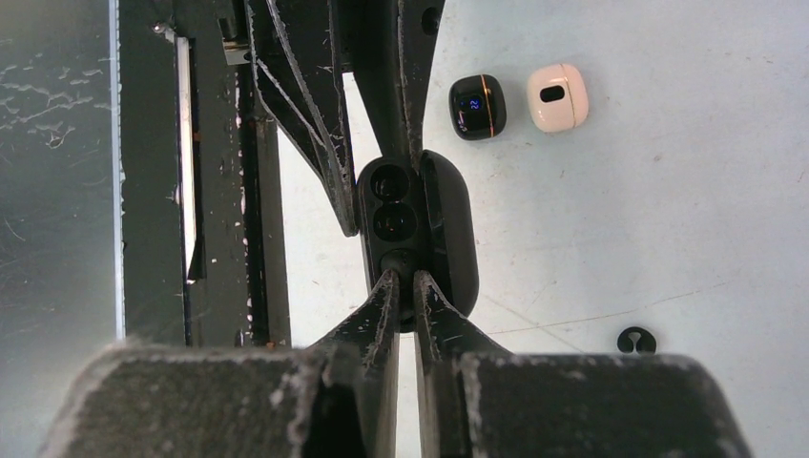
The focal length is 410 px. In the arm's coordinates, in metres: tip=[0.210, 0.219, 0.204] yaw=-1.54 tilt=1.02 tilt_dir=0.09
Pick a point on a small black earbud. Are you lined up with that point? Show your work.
Small black earbud: at (399, 262)
Spot straight below the gripper: (432, 281)
Offset right in the image ≈ -0.002 m
Offset up in the image ≈ 0.005 m
Image right, in the arm's axes = (cos(yaw), sin(yaw)) = (cos(-1.54), sin(-1.54)) = (0.031, -1.000)
Image up, in the arm's axes = (-sin(yaw), cos(yaw)) = (1.000, 0.031)
Move = offset right · image right + offset up · image up = -0.002 · (0.031, -1.000) + 0.005 · (1.000, 0.031) = (0.005, 0.002) m
New position = tip + move = (0.210, 0.219) + (0.005, 0.002) = (0.215, 0.221) m
Length of the move = √(0.005² + 0.002²) = 0.005 m
Lined up (within 0.02 m)? 0.005 < 0.02, so yes
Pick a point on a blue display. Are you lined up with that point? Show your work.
Blue display: at (476, 106)
Spot straight below the gripper: (432, 281)
Offset right in the image ≈ 0.039 m
Offset up in the image ≈ 0.139 m
Image right, in the arm's axes = (cos(yaw), sin(yaw)) = (cos(-1.54), sin(-1.54)) = (0.031, -1.000)
Image up, in the arm's axes = (-sin(yaw), cos(yaw)) = (1.000, 0.031)
Move = offset right · image right + offset up · image up = 0.039 · (0.031, -1.000) + 0.139 · (1.000, 0.031) = (0.140, -0.035) m
New position = tip + move = (0.210, 0.219) + (0.140, -0.035) = (0.350, 0.184) m
Length of the move = √(0.140² + (-0.035)²) = 0.144 m
Lined up (within 0.02 m)? 0.144 ≥ 0.02, so no
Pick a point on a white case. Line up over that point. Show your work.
White case: at (557, 96)
Spot straight below the gripper: (432, 281)
Offset right in the image ≈ 0.103 m
Offset up in the image ≈ 0.143 m
Image right, in the arm's axes = (cos(yaw), sin(yaw)) = (cos(-1.54), sin(-1.54)) = (0.031, -1.000)
Image up, in the arm's axes = (-sin(yaw), cos(yaw)) = (1.000, 0.031)
Move = offset right · image right + offset up · image up = 0.103 · (0.031, -1.000) + 0.143 · (1.000, 0.031) = (0.146, -0.099) m
New position = tip + move = (0.210, 0.219) + (0.146, -0.099) = (0.356, 0.120) m
Length of the move = √(0.146² + (-0.099)²) = 0.176 m
Lined up before the move (within 0.02 m)? 0.176 ≥ 0.02, so no
